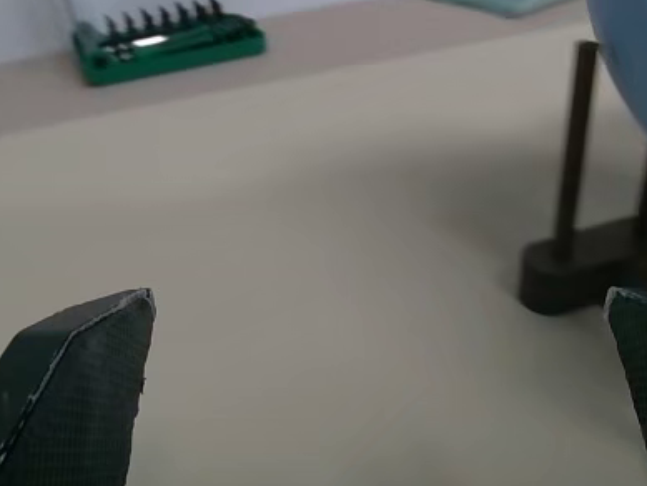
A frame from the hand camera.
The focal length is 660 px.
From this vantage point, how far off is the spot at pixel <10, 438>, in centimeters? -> 6.1 cm
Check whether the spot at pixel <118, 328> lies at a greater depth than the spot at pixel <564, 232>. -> No
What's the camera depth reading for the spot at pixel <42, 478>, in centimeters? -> 6.4 cm
